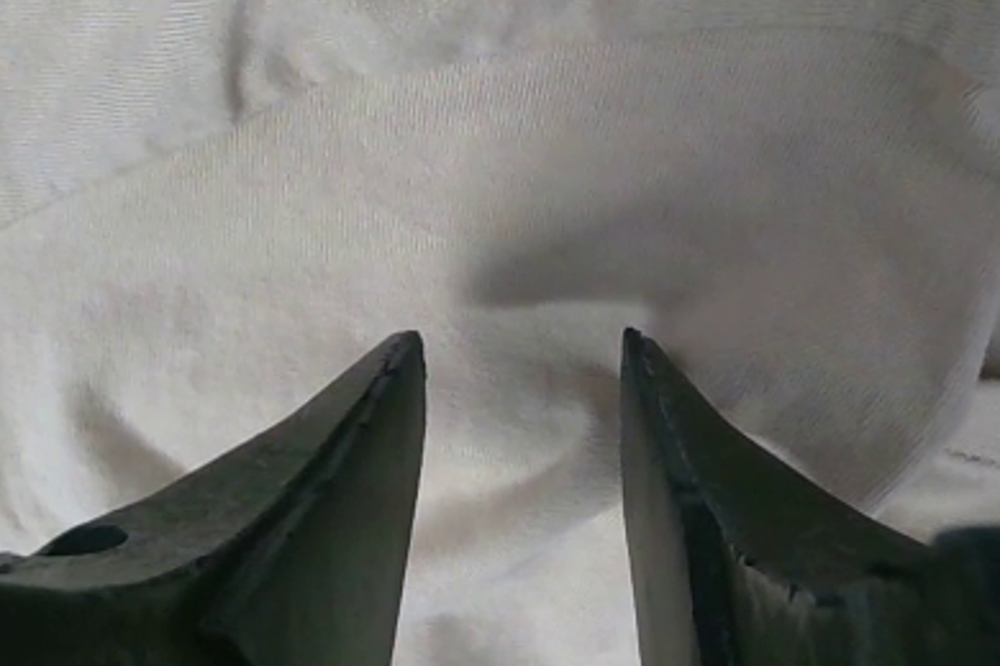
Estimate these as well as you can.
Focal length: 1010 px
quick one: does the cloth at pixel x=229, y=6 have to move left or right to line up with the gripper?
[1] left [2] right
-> 2
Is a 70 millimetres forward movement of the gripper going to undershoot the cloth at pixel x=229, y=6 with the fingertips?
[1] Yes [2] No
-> 2
